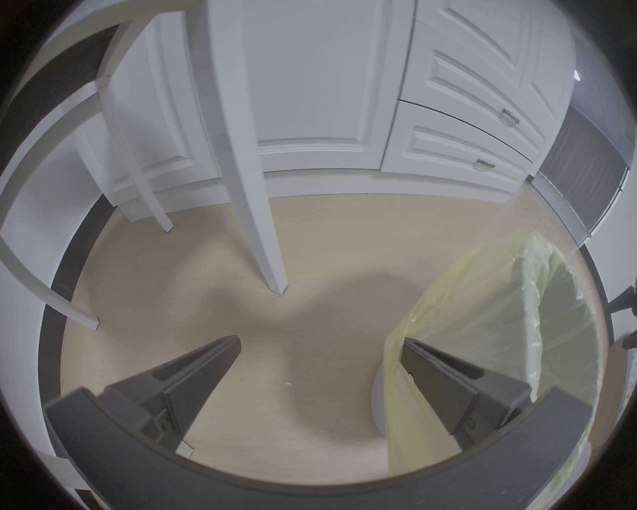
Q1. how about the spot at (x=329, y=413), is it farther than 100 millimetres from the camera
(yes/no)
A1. yes

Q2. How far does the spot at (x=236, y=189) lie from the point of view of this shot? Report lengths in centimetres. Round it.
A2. It's about 13 centimetres away.

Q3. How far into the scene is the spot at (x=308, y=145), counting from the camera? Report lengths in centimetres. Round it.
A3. Roughly 34 centimetres.

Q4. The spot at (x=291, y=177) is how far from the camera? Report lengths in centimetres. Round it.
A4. Somewhere near 40 centimetres.

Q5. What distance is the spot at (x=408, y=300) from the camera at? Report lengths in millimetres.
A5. Maybe 300 millimetres.

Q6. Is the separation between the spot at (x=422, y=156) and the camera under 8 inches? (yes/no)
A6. no

